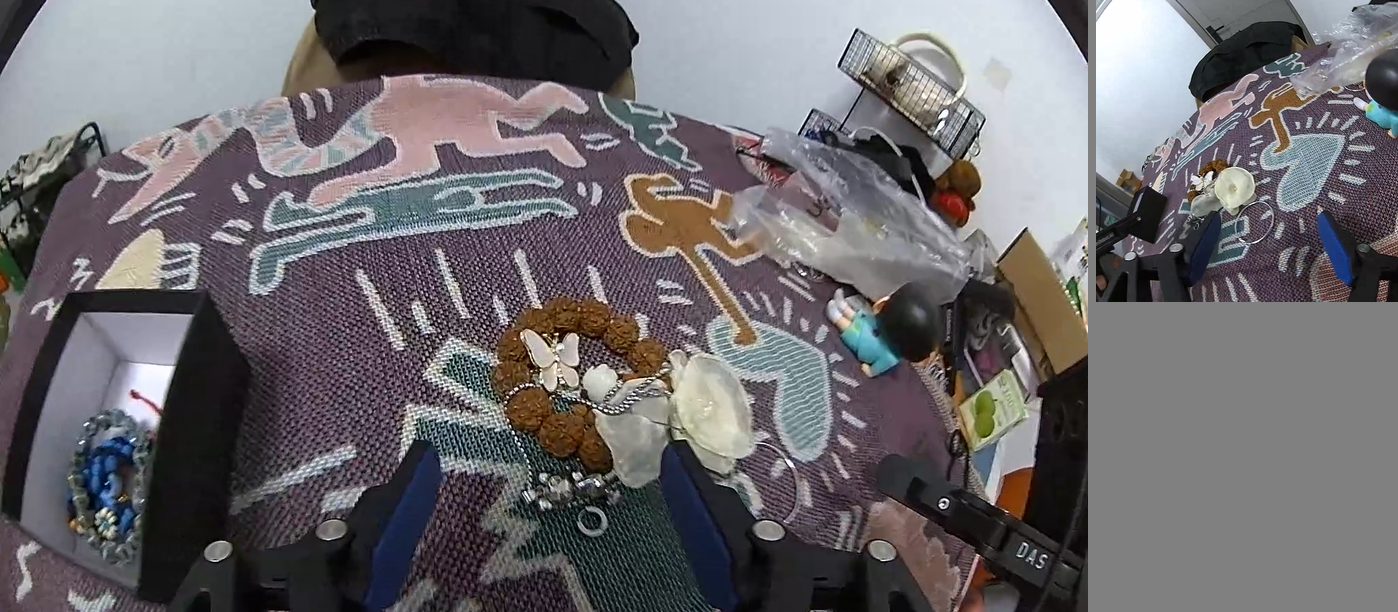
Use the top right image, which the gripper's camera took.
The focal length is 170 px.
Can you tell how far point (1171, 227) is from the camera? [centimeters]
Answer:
about 27.4cm
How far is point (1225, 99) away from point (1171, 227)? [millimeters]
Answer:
about 342mm
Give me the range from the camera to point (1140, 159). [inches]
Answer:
about 80.9in
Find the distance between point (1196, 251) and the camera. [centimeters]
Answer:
about 7.3cm
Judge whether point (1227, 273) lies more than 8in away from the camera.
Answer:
no
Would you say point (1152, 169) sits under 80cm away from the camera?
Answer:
yes
